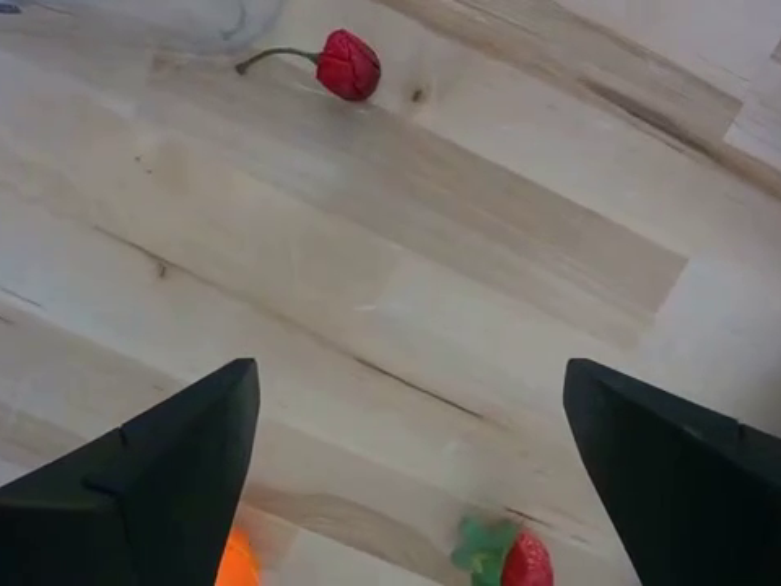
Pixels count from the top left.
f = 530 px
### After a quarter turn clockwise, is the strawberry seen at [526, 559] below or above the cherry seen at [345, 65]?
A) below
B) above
A)

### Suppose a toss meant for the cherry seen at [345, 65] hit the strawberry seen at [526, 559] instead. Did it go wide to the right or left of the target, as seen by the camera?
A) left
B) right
B)

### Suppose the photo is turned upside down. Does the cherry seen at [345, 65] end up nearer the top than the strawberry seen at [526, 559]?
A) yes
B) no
B)

